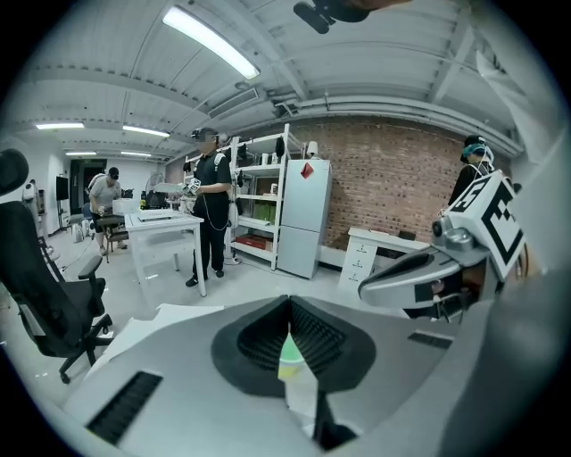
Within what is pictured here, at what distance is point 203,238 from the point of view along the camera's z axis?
4.394 feet

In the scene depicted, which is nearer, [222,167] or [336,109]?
[222,167]

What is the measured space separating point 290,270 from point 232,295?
0.820m

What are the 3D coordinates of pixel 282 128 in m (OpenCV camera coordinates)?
(-0.068, -1.873, 2.150)

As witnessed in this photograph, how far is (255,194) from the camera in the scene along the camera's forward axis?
2.556m

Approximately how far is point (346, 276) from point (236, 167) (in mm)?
2426

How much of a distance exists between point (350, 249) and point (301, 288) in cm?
74.4

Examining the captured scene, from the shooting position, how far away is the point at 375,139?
153.4cm

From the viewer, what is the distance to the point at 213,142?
1117 mm

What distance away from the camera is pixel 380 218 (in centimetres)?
169.3

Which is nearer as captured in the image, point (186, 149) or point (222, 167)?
point (222, 167)

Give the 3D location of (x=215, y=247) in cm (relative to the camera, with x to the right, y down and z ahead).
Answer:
(-80.9, 20.3, 143.6)

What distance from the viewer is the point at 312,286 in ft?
5.264

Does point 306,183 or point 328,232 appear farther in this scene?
point 328,232

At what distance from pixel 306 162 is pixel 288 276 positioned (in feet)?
4.790

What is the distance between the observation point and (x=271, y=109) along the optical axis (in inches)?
70.97

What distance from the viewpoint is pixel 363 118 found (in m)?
1.534

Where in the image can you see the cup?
(289,356)

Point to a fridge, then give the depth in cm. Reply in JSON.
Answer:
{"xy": [302, 219], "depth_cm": 160.5}
